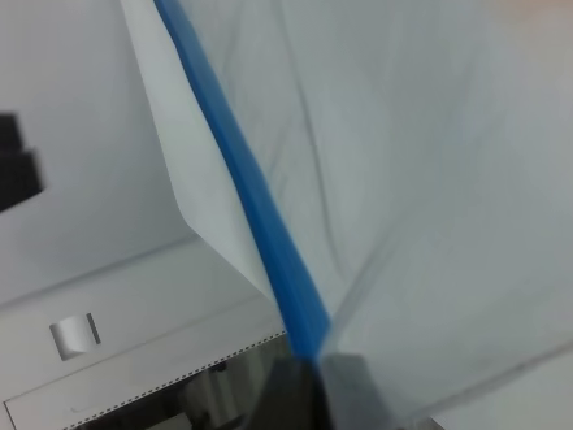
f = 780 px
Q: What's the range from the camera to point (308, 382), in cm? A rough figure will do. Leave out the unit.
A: 10
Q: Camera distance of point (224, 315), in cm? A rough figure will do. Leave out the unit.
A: 135
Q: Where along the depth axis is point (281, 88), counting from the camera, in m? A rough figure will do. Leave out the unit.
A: 0.43
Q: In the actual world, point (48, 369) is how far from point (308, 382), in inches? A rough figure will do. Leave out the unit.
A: 50
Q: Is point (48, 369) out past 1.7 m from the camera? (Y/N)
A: N.
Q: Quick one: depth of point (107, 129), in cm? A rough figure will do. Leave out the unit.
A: 79
